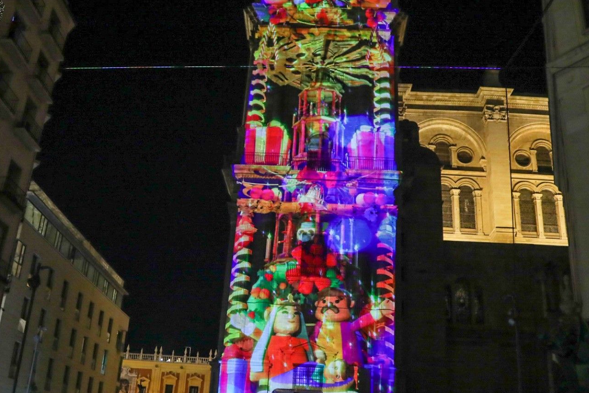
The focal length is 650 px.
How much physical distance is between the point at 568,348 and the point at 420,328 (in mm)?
23564

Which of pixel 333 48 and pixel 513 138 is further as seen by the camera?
pixel 513 138

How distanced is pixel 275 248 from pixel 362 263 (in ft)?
14.3

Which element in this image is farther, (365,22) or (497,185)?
(497,185)

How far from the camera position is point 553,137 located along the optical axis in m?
21.2

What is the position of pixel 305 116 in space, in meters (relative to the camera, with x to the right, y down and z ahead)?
(0.62, -4.29, 35.10)

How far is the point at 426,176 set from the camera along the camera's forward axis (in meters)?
41.3

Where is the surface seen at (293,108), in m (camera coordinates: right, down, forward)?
(-0.05, -4.96, 36.59)

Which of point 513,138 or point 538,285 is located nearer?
point 538,285

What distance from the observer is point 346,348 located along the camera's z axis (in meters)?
29.4

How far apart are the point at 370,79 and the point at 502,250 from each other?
13336 mm

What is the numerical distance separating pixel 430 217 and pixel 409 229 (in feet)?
5.31

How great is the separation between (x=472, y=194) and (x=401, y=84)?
9916 mm

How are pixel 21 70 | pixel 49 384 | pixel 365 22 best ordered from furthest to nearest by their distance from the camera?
pixel 49 384
pixel 365 22
pixel 21 70

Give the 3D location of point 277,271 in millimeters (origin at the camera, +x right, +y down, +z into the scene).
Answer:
(-802, 3633, 31149)

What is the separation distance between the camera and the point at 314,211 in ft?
107

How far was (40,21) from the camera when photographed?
102 ft

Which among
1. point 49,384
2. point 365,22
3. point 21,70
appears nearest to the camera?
point 21,70

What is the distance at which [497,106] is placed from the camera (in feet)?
162

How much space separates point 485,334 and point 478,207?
40.8ft

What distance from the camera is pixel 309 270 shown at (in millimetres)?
31034

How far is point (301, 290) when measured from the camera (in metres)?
30.6

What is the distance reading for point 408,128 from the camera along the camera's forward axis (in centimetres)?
4333
